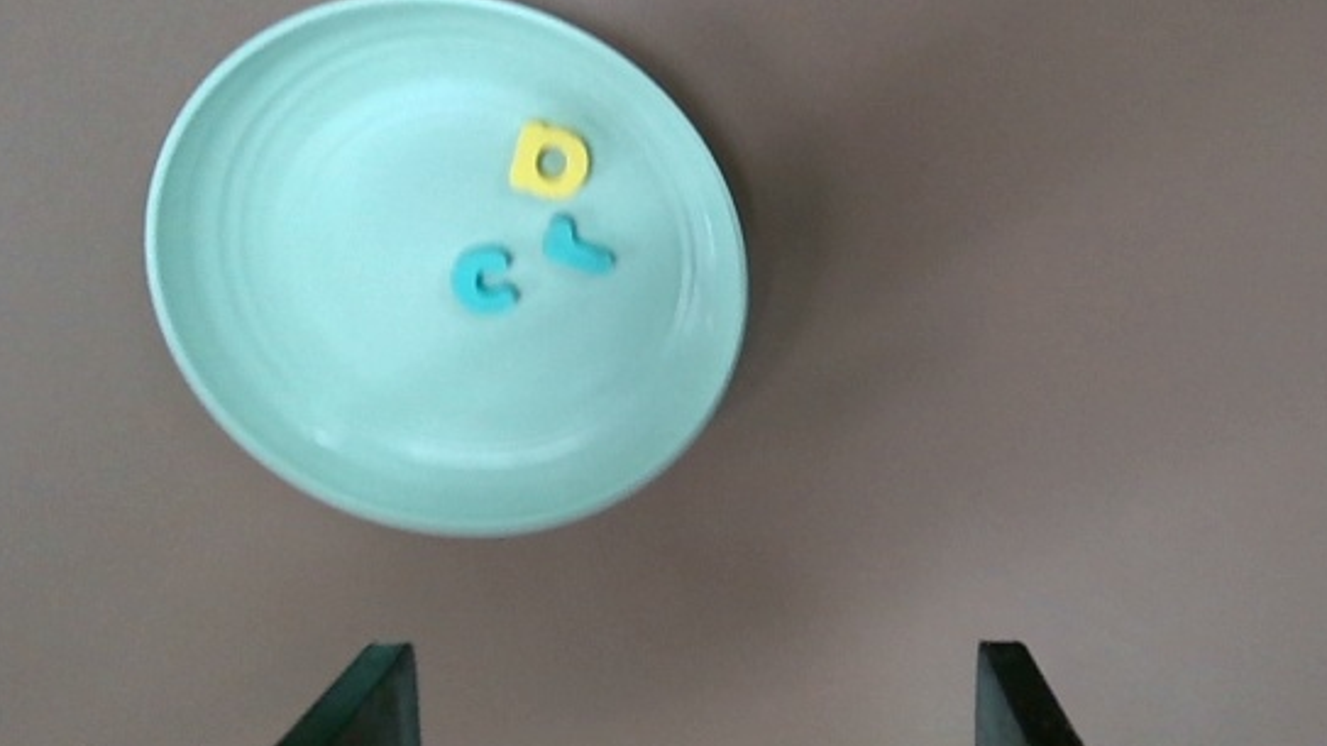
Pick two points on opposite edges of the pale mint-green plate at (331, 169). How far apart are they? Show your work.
Real span ~ 19.5 cm
Edge pixels: (147, 262), (744, 262)
Apparent span = 744 - 147 = 597 px
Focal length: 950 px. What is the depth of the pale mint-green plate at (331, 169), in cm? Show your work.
Depth = focal length * real span / apparent span = 950 * 19.5 / 597 = 31.0 cm
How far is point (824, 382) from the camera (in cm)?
37.5
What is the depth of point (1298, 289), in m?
0.382
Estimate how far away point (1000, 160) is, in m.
0.349
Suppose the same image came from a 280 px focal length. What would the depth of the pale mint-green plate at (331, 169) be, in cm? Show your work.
Depth = focal length * real span / apparent span = 280 * 19.5 / 597 = 9.1 cm
